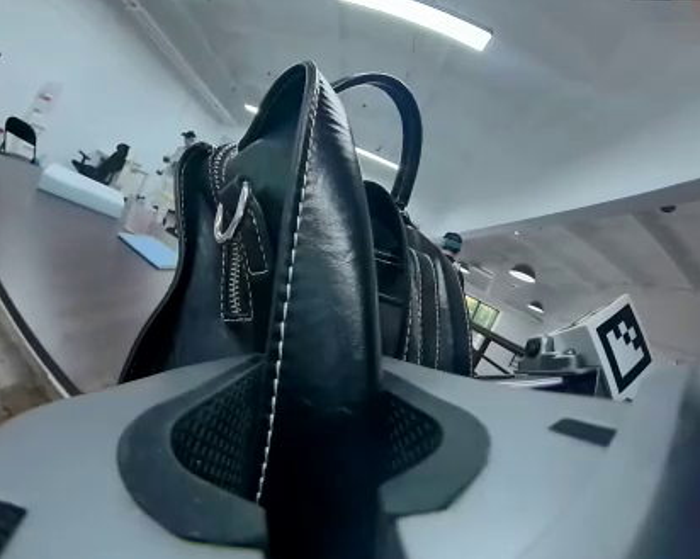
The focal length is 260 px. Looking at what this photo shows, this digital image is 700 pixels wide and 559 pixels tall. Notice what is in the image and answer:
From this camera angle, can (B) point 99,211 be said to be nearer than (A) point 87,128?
Yes

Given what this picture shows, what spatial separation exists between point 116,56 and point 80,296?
470.3cm

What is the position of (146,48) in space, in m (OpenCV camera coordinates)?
(-3.235, -3.714, 2.274)

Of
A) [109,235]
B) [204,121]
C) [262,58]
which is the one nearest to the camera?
[109,235]

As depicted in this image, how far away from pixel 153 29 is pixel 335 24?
9.354 ft

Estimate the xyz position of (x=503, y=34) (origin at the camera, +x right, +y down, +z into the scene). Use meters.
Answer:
(1.813, -2.447, 1.845)

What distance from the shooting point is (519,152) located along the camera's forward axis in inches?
141.08

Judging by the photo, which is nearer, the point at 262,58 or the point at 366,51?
the point at 366,51

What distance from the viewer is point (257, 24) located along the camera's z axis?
2.70 m

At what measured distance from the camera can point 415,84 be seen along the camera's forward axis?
10.746ft

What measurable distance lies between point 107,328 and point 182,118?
5.84m

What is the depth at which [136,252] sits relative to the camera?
61.9 centimetres

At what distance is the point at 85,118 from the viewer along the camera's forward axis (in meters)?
2.03

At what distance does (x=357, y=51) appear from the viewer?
9.652 feet

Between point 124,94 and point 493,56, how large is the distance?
214.24 inches

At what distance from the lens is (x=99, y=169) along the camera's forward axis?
2.31 metres

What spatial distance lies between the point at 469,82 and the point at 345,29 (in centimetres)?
188.4

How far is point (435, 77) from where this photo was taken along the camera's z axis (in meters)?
2.97

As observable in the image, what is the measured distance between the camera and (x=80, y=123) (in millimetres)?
1993

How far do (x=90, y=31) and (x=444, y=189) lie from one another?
23.716 feet

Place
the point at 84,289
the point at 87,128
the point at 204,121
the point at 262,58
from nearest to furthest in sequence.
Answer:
the point at 84,289 < the point at 87,128 < the point at 262,58 < the point at 204,121

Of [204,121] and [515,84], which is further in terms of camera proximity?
[204,121]

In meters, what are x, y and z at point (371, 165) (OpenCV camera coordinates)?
(0.569, -2.660, 5.713)
